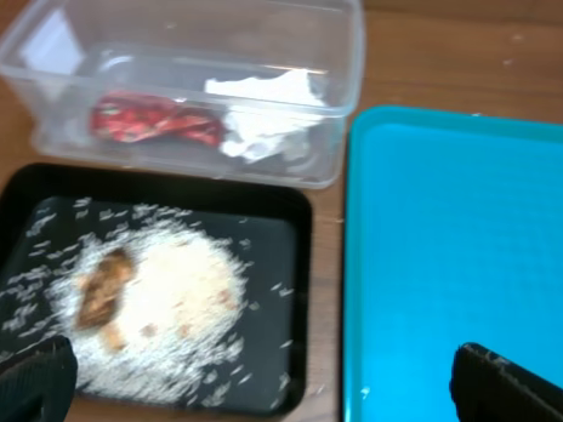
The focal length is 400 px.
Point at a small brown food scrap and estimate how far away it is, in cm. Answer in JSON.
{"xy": [103, 283], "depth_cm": 31.3}
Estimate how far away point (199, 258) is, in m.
0.34
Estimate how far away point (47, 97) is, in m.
0.36
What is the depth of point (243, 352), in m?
0.30
